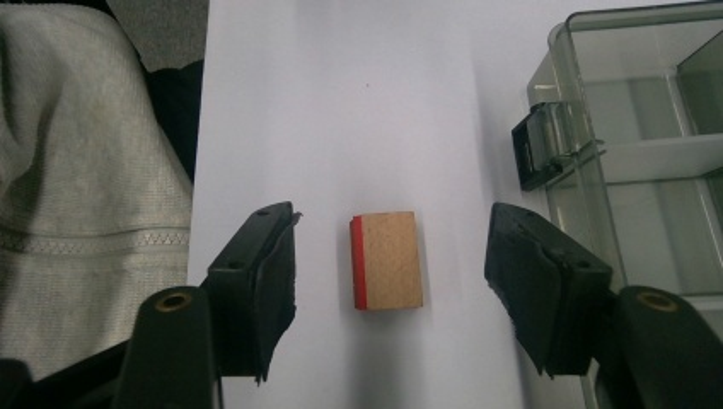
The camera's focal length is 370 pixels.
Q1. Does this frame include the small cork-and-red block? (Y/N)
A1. Y

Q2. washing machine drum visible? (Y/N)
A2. N

